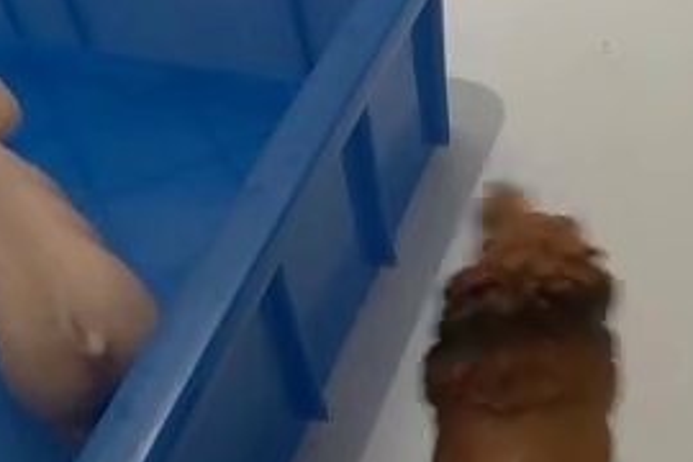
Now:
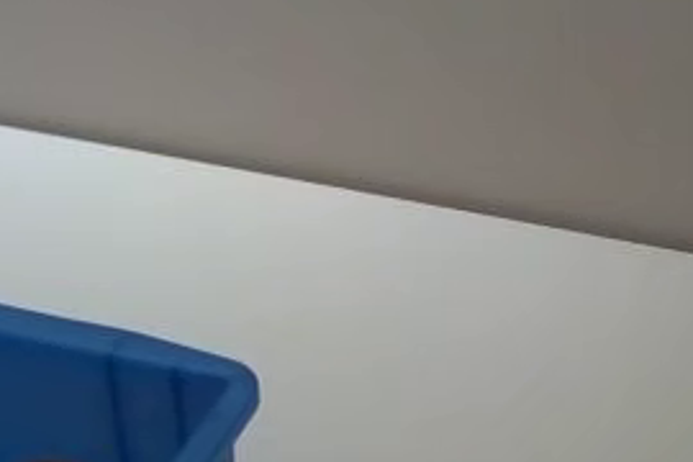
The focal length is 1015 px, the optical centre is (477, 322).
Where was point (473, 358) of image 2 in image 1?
out of view
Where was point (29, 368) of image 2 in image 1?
out of view
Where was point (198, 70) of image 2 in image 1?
out of view
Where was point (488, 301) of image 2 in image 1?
out of view
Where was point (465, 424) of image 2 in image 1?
out of view
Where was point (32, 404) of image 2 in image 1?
out of view
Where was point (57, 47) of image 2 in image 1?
out of view
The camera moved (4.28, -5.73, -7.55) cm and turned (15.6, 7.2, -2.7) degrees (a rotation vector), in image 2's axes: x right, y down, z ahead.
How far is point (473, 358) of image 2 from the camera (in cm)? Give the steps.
Same point in image 1: out of view, so can't triangulate
Depth: about 46.6 cm
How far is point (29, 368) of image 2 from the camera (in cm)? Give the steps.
Same point in image 1: out of view, so can't triangulate
Depth: about 34.3 cm
